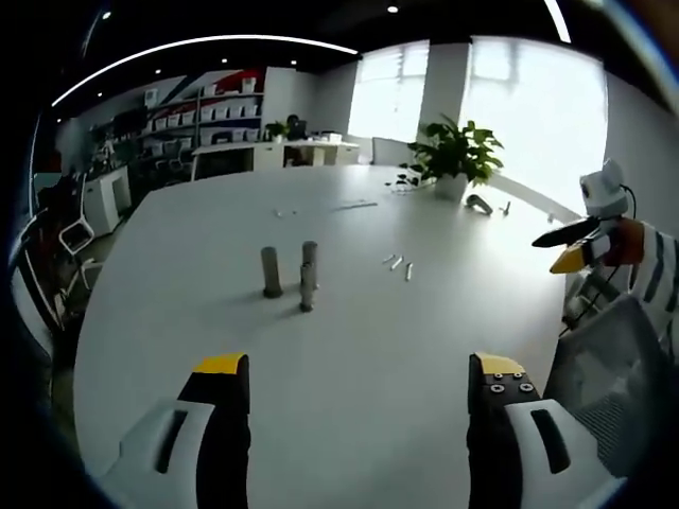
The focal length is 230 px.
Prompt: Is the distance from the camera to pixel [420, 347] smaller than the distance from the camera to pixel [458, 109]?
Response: Yes.

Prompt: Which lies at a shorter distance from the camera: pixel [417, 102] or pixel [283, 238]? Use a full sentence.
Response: Of pixel [417, 102] and pixel [283, 238], the one in front from the camera's view is pixel [283, 238].

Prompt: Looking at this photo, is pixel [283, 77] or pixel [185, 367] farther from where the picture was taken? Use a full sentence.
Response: Seen from the camera, of pixel [283, 77] and pixel [185, 367] the further one is pixel [283, 77].

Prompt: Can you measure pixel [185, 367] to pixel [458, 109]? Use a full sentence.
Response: The Euclidean distance from pixel [185, 367] to pixel [458, 109] measures 306.5 cm.

